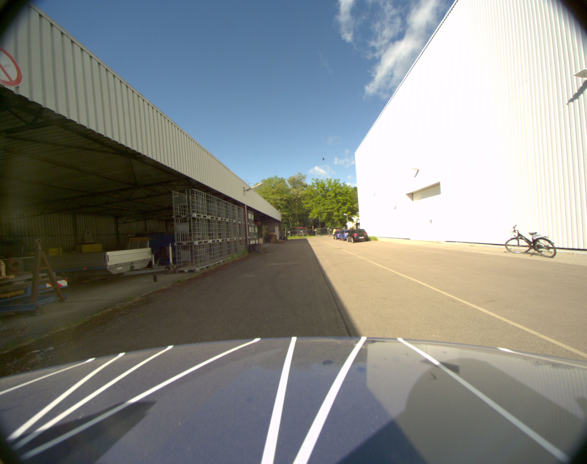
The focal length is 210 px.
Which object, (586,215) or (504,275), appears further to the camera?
(586,215)

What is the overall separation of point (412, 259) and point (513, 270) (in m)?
3.58

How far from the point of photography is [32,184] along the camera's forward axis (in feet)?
33.0

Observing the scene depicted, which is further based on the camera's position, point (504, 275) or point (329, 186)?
point (329, 186)

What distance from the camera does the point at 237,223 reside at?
14.0m

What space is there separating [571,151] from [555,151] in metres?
0.51

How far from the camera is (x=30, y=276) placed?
3714 mm

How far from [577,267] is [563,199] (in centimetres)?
343

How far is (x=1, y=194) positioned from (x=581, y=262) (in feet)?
81.9

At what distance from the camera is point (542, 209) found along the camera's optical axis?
8.52 m

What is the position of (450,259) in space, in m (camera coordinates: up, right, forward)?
(-1.10, 6.79, 8.99)

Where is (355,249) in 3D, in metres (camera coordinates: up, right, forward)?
(-1.23, 4.97, 16.93)

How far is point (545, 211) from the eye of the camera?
8.41 meters

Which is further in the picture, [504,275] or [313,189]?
[313,189]

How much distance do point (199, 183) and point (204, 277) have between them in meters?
4.03

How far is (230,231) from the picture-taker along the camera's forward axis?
12.9m

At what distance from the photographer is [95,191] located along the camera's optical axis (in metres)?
12.8

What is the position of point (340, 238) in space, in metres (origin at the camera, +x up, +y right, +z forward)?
(-0.63, 6.67, 29.74)

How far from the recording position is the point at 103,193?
13.2 meters

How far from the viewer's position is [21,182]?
9660 millimetres

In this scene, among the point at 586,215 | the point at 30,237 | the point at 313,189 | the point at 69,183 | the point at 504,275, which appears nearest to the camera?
the point at 504,275

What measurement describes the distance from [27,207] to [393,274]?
21.5 meters

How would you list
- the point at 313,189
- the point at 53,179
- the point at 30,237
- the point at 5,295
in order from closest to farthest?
1. the point at 5,295
2. the point at 53,179
3. the point at 30,237
4. the point at 313,189
